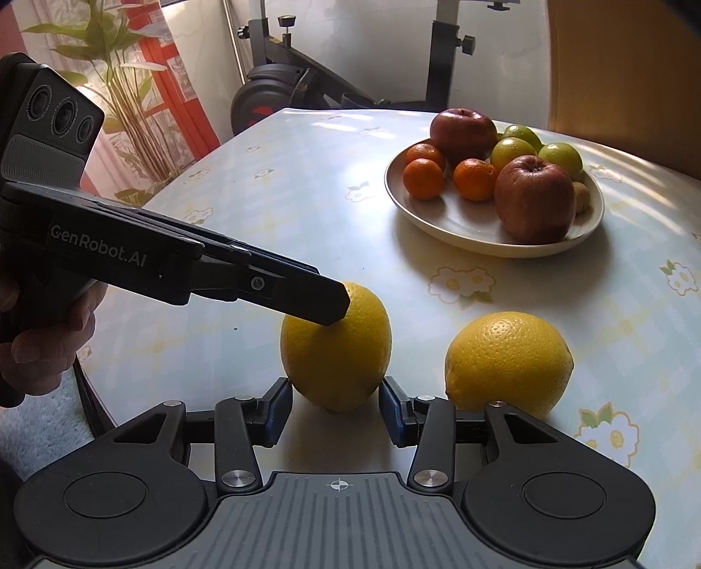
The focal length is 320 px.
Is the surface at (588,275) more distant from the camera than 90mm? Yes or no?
Yes
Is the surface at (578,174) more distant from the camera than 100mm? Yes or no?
Yes
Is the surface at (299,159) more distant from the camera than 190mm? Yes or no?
Yes
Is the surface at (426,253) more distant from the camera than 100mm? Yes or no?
Yes
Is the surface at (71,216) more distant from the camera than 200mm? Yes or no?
No
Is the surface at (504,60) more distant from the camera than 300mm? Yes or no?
Yes
